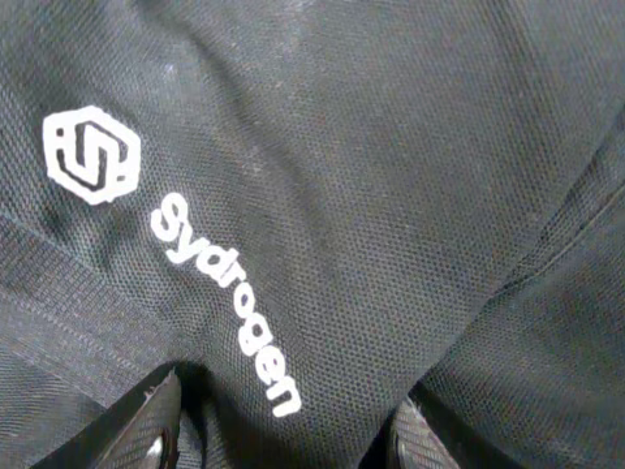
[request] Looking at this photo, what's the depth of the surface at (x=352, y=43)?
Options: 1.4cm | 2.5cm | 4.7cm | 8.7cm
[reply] 8.7cm
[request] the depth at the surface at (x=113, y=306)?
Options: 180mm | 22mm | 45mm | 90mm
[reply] 90mm
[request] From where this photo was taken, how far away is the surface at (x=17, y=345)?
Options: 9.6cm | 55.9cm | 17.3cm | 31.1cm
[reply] 9.6cm
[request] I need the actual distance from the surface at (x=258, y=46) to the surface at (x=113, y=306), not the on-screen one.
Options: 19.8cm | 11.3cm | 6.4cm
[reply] 6.4cm
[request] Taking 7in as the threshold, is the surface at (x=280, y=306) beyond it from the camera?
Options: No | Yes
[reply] No
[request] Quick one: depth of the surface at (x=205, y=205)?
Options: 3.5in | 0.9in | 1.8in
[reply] 3.5in
